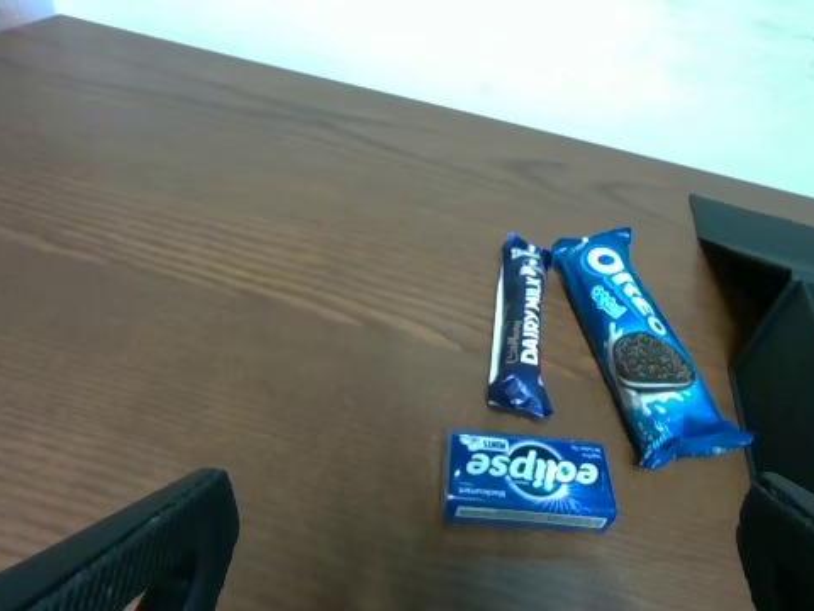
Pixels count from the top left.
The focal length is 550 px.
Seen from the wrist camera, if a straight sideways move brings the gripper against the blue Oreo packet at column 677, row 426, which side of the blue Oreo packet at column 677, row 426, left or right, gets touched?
Left.

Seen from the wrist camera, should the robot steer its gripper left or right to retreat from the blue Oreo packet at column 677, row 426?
Left.

